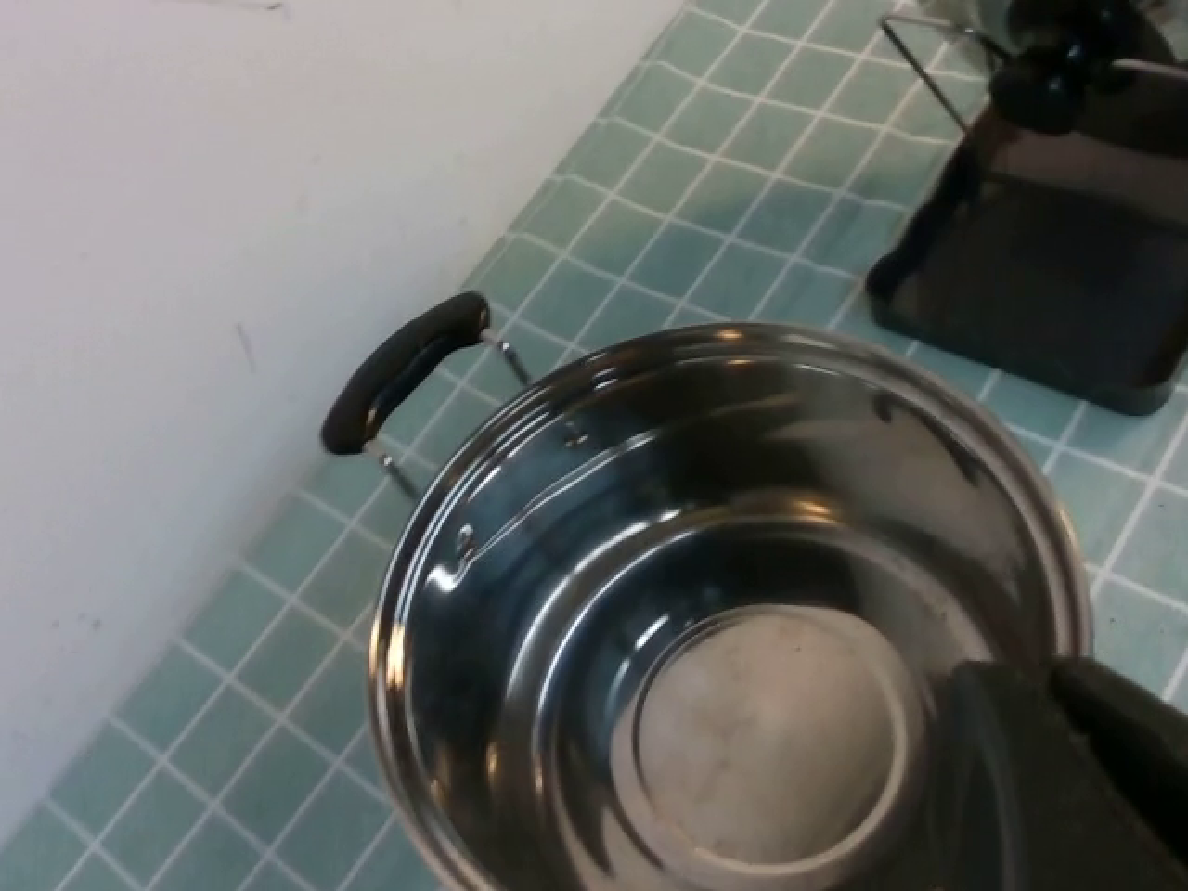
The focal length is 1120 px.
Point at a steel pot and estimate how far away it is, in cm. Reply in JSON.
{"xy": [687, 594], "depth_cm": 51.2}
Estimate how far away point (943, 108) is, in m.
0.660
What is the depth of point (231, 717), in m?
0.559
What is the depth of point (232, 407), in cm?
56.1
